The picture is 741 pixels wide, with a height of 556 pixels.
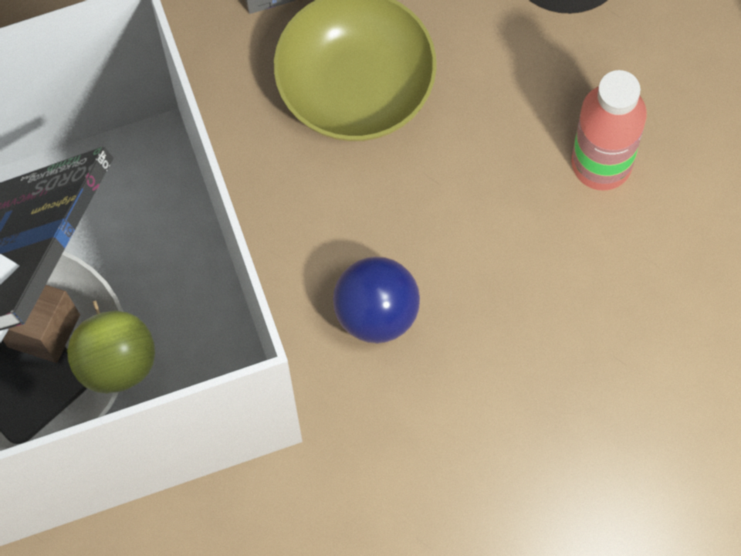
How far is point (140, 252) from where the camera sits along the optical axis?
1679 mm

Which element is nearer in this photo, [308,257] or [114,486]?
[114,486]

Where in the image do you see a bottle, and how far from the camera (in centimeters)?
[609, 132], 159.0 centimeters

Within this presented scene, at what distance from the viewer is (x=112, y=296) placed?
5.289ft

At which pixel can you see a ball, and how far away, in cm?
(377,300), 159.8 cm

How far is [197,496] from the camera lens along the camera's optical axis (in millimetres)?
1619

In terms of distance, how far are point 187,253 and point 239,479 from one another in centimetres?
18.7

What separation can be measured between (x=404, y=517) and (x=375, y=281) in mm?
180

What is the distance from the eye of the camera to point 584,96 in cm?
171.9

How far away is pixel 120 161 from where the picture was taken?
5.590 feet

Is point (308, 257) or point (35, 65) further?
point (308, 257)

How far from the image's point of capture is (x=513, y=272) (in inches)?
65.84

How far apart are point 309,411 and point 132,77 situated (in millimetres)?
291

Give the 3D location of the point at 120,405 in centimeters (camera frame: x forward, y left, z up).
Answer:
(163.9, 19.3, -9.8)

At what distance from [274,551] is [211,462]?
0.083m

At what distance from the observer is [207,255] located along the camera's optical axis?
5.503ft

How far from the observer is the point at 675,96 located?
1.718 meters

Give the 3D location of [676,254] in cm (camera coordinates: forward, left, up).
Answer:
(167.5, -24.1, 1.9)

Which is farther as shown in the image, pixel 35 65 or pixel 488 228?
pixel 488 228
